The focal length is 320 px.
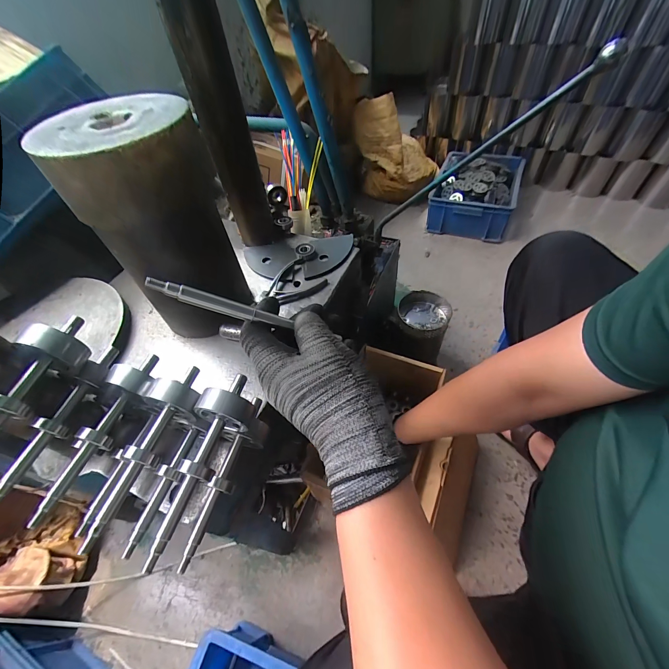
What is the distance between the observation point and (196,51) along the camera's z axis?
1.207ft

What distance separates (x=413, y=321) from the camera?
31.05 inches

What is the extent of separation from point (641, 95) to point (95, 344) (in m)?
1.841

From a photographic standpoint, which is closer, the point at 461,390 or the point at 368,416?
the point at 368,416

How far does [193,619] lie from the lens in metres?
0.616

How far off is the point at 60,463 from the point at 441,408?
0.483 meters

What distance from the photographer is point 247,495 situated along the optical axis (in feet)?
1.299

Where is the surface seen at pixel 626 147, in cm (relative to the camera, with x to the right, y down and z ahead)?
(116.0, -74.4, 126.5)

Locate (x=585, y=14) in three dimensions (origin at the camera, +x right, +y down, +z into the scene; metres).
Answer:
(0.879, -1.121, 1.116)

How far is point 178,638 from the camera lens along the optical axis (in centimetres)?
60.2

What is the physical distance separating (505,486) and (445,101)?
164.7 cm

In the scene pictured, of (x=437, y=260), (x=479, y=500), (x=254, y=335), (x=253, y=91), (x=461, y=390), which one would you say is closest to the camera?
(x=254, y=335)

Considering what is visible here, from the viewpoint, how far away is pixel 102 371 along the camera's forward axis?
32.1 centimetres

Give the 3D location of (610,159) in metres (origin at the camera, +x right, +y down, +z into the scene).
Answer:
(1.111, -0.705, 1.283)

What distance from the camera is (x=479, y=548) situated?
0.644 m

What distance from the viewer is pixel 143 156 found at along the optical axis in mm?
270

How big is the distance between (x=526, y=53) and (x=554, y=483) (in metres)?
1.653

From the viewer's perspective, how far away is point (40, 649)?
1.795 feet

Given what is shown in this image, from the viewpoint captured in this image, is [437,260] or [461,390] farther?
[437,260]

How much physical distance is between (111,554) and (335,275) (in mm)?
781

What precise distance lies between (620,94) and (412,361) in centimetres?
139.4

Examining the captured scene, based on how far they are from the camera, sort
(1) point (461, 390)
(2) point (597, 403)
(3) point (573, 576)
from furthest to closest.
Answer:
(1) point (461, 390) → (2) point (597, 403) → (3) point (573, 576)

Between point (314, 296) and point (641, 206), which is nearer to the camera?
point (314, 296)
